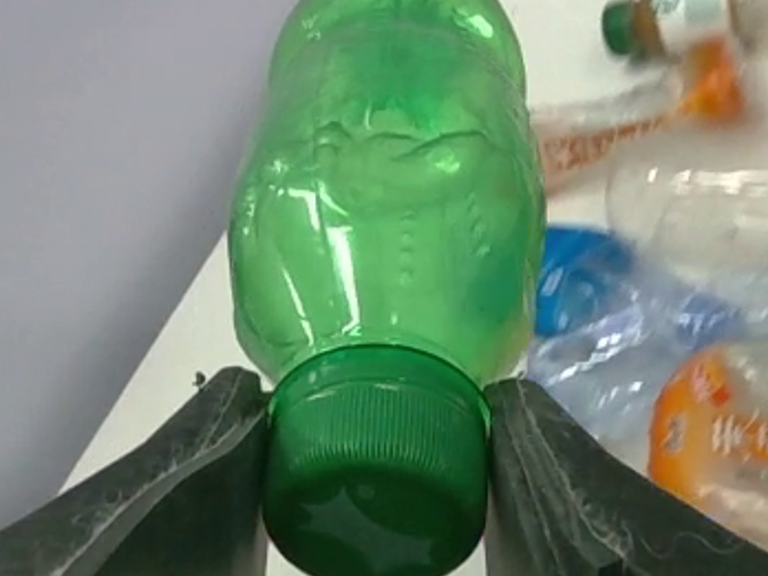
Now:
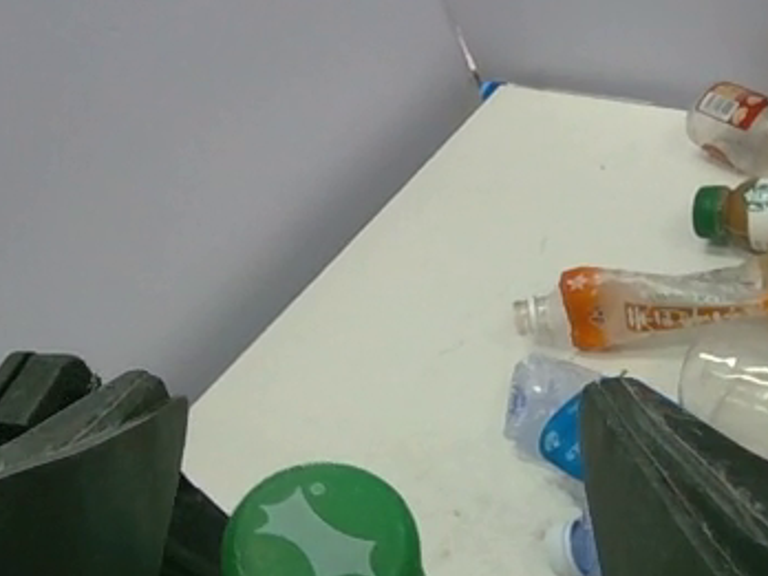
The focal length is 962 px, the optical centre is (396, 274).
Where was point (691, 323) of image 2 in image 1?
[615, 145]
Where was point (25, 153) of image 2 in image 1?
out of view
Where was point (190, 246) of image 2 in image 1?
[107, 192]
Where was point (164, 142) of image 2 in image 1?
[48, 91]
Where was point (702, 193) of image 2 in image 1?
[609, 11]
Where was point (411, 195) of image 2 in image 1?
hidden
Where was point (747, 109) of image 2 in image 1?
out of view
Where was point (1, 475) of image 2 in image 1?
on the gripper
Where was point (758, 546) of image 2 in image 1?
on the gripper
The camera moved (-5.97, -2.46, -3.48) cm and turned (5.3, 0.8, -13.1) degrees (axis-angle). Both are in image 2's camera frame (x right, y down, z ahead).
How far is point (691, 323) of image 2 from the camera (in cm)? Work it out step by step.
Match in image 1: (615, 145)
Lens distortion: small
With the camera's turn undone = (615, 145) rotated by (-5.3, -0.8, 13.1) degrees = (613, 285)
Shift in x = 613 - 691 = -78 px
Pixels from centre = 613 - 396 = 217 px
Depth = (focal length · move right - pixels from centre · move ahead) / shift = (962 · (-5.97) - 217 · (-3.48)) / (-78) = (-5743.14 - (-755.16)) / (-78) = -4987.98 / (-78) = 63.9 cm
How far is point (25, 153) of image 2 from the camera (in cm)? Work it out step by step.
Match in image 1: out of view, so can't triangulate
Estimated depth ≈ 72.4 cm
